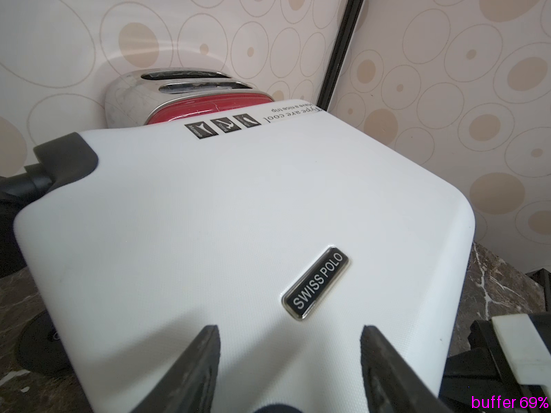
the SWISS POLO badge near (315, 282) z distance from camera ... 13.7 cm
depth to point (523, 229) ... 53.2 cm
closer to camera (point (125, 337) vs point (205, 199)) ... point (125, 337)
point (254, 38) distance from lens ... 49.8 cm
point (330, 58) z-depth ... 70.0 cm
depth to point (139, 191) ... 16.1 cm
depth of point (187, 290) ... 12.3 cm
